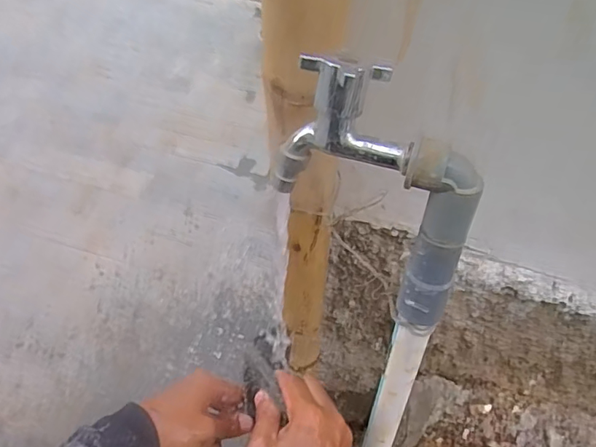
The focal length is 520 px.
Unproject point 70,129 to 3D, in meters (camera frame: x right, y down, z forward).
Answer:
(-1.022, -0.423, 2.319)

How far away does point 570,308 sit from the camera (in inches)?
21.47

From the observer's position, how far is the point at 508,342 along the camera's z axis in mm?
639

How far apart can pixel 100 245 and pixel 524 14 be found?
1728mm

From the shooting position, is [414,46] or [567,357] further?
[567,357]

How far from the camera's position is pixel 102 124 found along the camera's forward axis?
2351 millimetres

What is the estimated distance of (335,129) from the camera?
300 millimetres

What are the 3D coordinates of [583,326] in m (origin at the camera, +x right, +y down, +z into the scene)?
(0.312, 0.113, 0.565)

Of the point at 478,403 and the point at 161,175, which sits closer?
the point at 478,403

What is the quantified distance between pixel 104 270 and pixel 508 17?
1647mm

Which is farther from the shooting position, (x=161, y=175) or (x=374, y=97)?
(x=161, y=175)

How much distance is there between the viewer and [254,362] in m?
0.485

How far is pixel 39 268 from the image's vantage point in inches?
69.05

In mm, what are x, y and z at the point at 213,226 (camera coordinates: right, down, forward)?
(-330, 13, 2007)

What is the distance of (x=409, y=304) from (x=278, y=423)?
0.563 ft

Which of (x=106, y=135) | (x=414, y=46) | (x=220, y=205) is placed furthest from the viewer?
(x=106, y=135)

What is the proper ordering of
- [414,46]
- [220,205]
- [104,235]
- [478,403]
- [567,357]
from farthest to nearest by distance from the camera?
[220,205] > [104,235] > [478,403] > [567,357] > [414,46]

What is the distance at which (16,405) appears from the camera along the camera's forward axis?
4.708 feet

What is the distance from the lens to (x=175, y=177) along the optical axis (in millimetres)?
2158

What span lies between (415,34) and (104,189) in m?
1.869

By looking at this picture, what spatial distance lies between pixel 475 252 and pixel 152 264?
1474mm

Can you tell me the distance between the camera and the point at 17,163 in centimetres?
216.3

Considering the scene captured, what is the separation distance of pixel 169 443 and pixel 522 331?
1.385 feet
